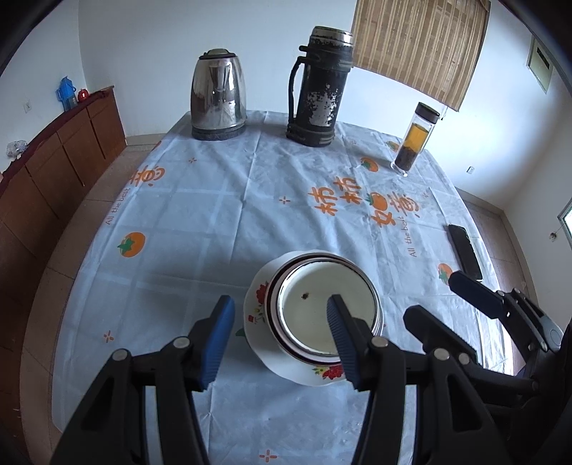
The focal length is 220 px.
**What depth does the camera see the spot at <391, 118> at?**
1.530 metres

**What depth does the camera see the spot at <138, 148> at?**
1.820 metres

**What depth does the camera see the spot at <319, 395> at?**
0.228 metres

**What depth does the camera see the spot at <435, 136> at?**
1.528 metres

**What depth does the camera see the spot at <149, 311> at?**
0.264 metres

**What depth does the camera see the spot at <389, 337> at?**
0.279 metres

